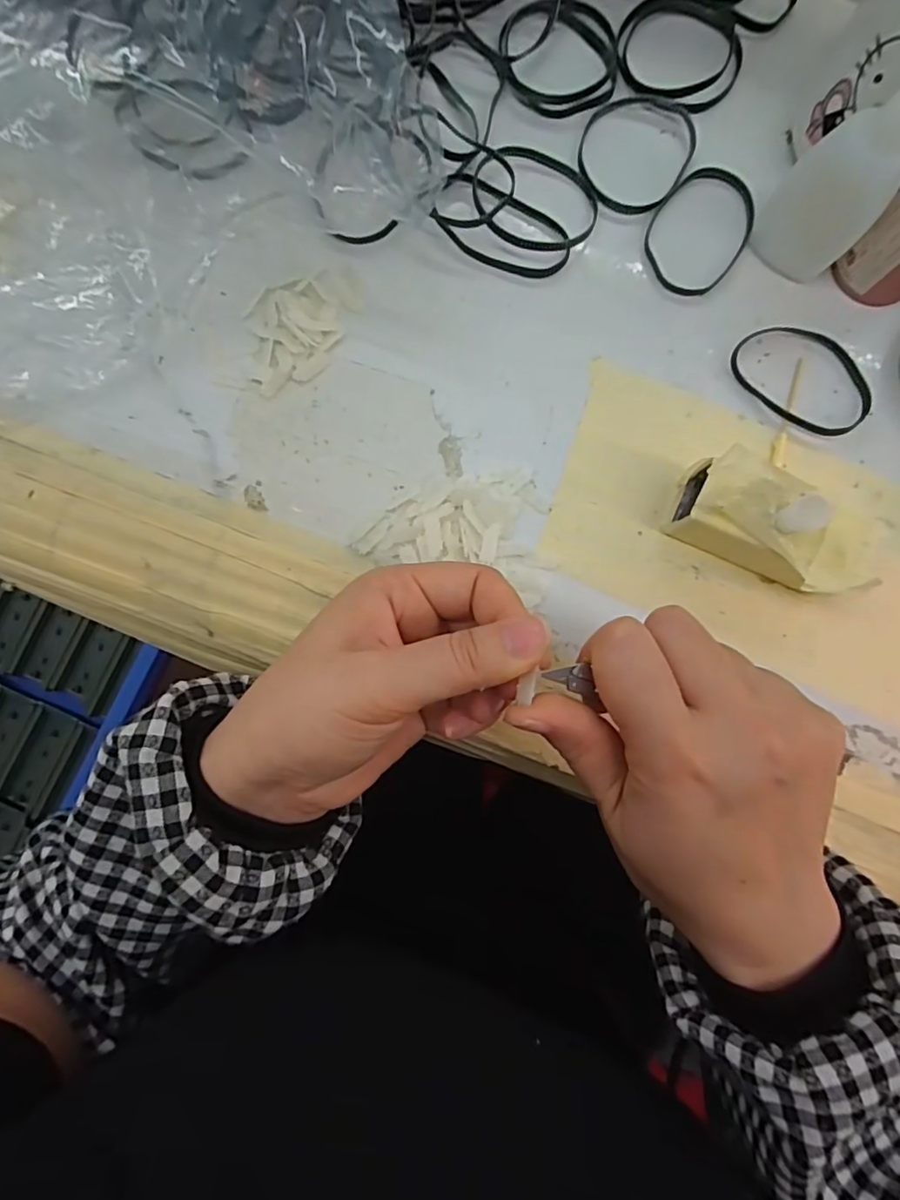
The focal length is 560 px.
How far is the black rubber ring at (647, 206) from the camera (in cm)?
28.2
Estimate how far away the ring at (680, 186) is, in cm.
28.0
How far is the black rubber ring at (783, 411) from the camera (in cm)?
27.5
